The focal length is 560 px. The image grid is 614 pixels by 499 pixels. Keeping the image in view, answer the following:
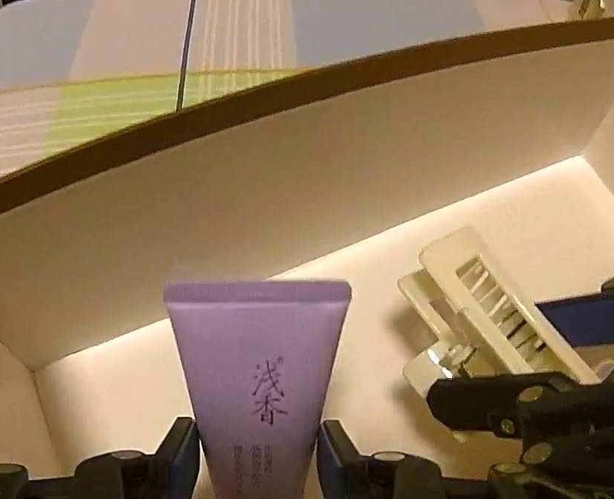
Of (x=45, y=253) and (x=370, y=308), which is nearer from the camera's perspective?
(x=45, y=253)

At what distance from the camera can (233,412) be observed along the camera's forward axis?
12.5 centimetres

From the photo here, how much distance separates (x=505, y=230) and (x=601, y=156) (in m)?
0.093

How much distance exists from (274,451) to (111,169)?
0.294 feet

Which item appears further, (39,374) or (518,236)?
(518,236)

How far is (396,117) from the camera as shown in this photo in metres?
0.200

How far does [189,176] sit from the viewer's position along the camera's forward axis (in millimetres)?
172

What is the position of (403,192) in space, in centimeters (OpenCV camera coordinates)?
(4.4, -2.6, 25.2)

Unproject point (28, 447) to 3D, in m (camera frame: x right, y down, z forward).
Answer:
(-0.098, 0.069, 0.169)

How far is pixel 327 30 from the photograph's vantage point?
14.21 inches

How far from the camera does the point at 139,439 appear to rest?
21.3 centimetres

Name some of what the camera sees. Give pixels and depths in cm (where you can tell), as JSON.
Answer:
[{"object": "hair clip", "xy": [468, 297], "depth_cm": 19.2}, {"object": "lilac tube", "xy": [259, 374]}]

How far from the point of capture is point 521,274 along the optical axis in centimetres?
27.3

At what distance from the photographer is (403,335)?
24.9 cm

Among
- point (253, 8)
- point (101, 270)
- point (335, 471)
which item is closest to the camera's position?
point (335, 471)

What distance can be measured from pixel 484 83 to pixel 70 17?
29.7cm

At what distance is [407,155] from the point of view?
0.226 metres

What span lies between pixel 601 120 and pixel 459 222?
117 mm
